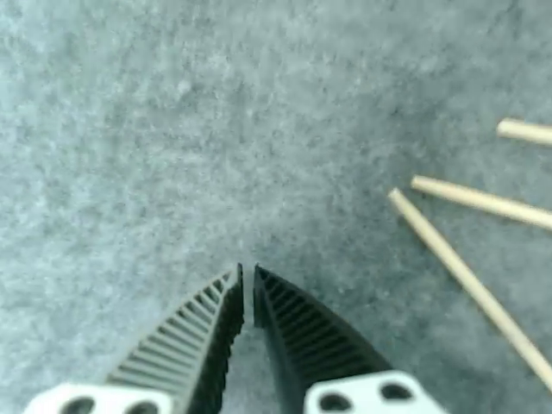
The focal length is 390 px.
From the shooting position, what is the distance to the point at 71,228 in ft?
0.417

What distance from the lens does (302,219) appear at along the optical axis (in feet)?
0.437

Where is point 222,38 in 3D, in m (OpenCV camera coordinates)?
(-0.016, -0.057, 0.137)

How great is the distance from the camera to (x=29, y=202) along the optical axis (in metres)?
0.126

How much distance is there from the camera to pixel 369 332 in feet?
0.434

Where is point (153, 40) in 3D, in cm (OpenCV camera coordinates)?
(-3.9, -5.6, 13.5)

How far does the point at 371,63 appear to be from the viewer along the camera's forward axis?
14.0 cm

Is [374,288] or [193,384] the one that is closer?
[193,384]

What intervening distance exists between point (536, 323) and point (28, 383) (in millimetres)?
170

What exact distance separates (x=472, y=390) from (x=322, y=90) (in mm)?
115

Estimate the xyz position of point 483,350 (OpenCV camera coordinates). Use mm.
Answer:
(74, 51, 135)

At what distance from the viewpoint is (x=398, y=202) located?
136 millimetres

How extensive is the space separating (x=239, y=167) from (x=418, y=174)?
0.063 m

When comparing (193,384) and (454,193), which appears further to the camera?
(454,193)

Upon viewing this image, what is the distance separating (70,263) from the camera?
126 mm

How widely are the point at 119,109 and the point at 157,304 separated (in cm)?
6.6

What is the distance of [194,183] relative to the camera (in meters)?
0.132

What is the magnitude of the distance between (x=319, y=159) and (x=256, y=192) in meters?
0.025

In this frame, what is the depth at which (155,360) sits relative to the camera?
8.5 cm

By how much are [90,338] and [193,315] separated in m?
0.049

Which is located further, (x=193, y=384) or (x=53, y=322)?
(x=53, y=322)
